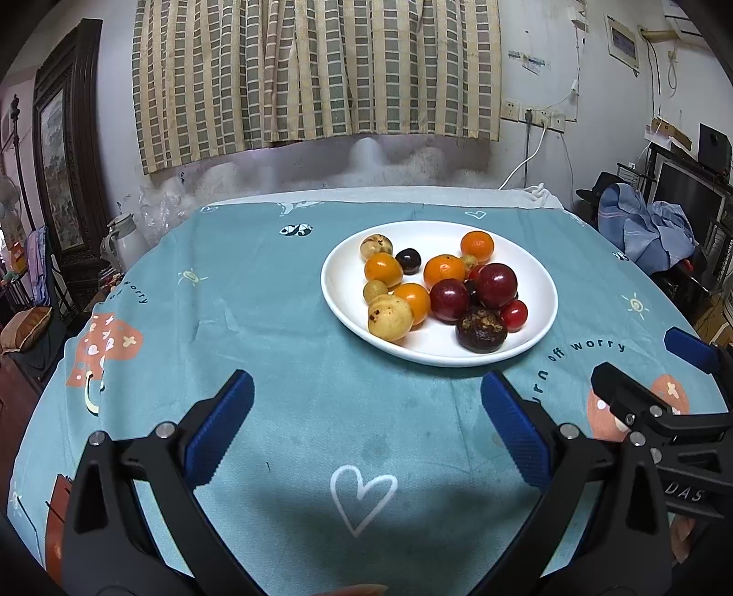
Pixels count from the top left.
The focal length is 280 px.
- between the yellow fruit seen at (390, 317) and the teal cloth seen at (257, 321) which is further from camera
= teal cloth
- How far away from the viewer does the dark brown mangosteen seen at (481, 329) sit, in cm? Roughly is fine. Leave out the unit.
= 22
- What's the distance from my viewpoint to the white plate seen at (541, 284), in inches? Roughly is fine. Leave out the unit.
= 11
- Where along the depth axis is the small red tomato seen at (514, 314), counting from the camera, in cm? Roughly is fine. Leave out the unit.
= 23
